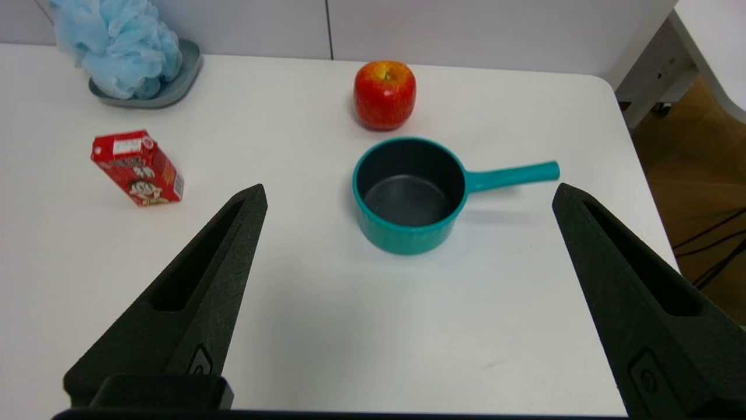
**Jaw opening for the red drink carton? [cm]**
5.9 cm

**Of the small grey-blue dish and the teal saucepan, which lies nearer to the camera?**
the teal saucepan

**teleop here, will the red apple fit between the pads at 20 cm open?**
yes

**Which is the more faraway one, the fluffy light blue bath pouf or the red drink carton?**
the fluffy light blue bath pouf

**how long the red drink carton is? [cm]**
9.5 cm

